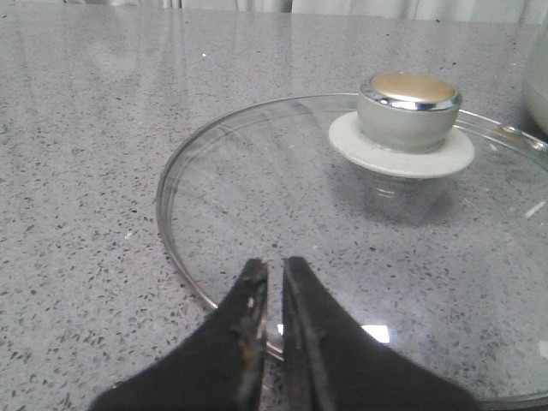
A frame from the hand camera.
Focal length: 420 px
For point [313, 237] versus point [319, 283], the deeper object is point [313, 237].
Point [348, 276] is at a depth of 18.3 cm.
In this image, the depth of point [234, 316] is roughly 8.0 cm.
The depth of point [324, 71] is 40.5 cm.
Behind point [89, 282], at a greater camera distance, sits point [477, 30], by 38.5 cm.
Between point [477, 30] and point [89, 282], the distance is 57.0 cm.
